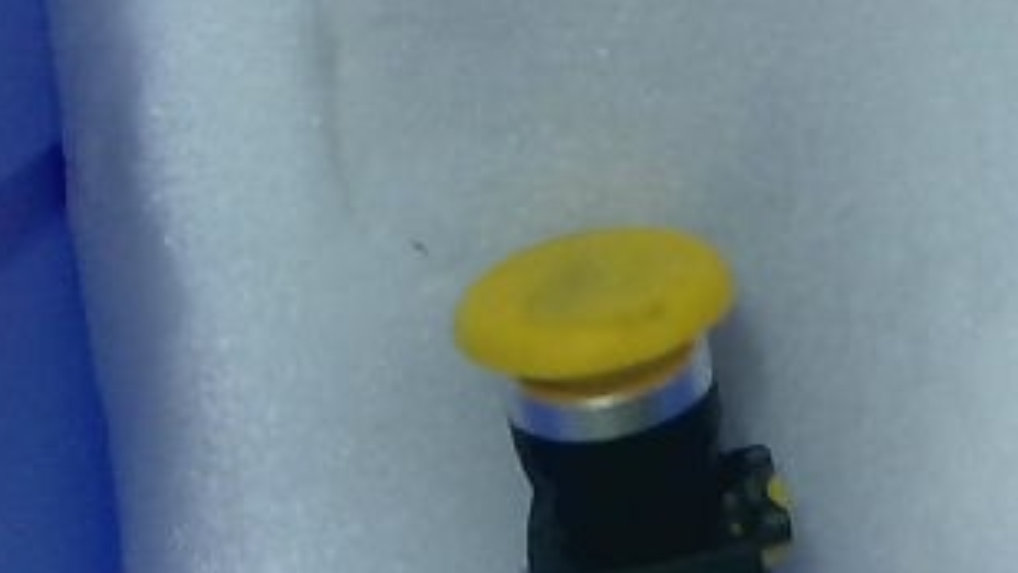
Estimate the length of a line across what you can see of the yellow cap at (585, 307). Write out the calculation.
True size ≈ 3.7 cm
Edges: (460, 339), (728, 272)
Size in pixels = √((728 − 460)² + (339 − 272)²) = 276 px
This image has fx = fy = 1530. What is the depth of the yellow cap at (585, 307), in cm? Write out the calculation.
Distance = focal length × true size ÷ size in pixels = 1530 × 3.7 ÷ 276 = 20.5 cm
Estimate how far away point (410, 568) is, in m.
0.238
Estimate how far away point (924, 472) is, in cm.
23.8
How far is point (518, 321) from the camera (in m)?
0.201
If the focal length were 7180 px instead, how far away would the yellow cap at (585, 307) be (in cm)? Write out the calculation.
Distance = focal length × true size ÷ size in pixels = 7180 × 3.7 ÷ 276 = 96.3 cm
